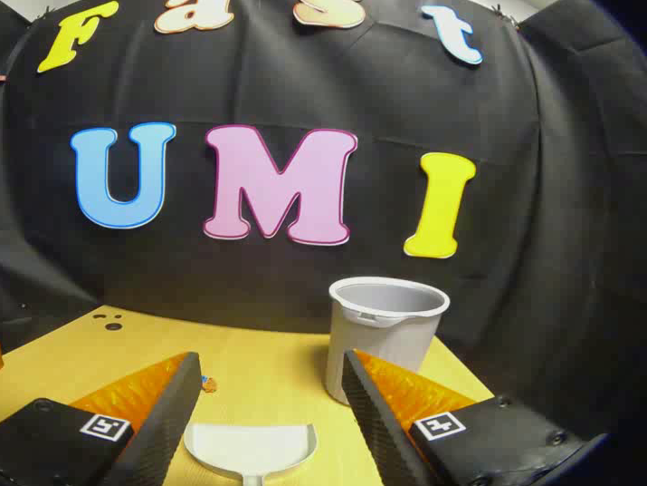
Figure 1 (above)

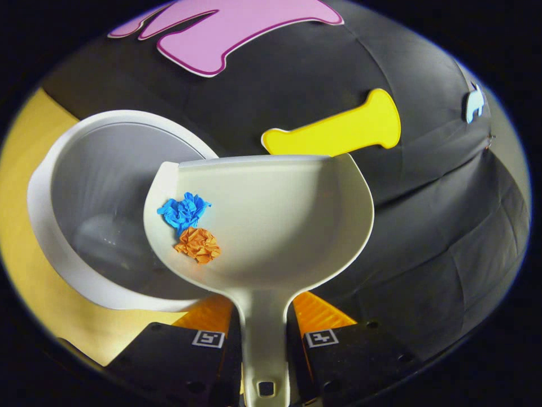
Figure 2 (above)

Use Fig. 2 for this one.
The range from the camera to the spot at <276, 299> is 103 millimeters.
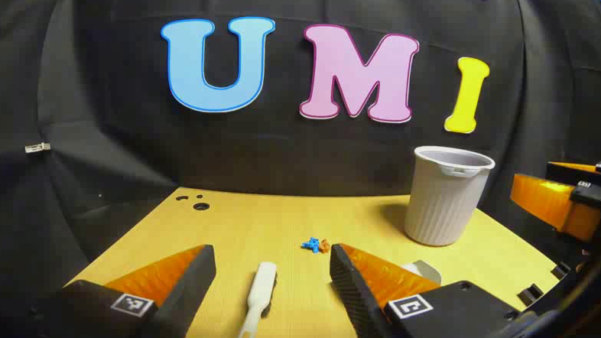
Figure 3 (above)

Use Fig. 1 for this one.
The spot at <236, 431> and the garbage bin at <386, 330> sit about 304 millimeters from each other.
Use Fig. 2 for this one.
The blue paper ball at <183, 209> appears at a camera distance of 147 millimeters.
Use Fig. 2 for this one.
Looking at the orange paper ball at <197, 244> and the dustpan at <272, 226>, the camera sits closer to the orange paper ball.
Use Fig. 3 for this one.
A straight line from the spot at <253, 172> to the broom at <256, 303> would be 522 millimeters long.
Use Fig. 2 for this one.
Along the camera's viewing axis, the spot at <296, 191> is 172 millimeters out.
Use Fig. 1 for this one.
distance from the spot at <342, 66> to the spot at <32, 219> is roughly 1040 millimeters
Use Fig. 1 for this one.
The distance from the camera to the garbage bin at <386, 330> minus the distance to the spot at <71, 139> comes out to -85 millimeters.
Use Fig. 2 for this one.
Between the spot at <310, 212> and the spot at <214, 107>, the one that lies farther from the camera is the spot at <214, 107>.
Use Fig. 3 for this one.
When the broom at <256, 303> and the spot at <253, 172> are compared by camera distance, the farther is the spot at <253, 172>.
